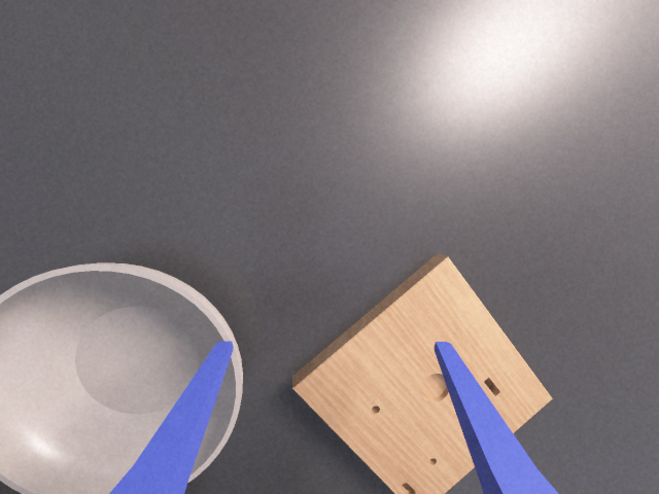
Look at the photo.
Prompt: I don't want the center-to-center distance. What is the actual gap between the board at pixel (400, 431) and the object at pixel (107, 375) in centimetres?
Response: 3

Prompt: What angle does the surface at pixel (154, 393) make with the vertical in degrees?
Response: 90

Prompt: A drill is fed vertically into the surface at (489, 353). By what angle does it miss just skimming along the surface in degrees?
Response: 90

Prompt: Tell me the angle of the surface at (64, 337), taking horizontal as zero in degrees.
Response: 24

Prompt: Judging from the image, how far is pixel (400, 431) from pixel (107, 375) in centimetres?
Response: 16

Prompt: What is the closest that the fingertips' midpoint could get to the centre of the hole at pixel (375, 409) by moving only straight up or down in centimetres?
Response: 6

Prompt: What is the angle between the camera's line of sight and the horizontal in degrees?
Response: 79

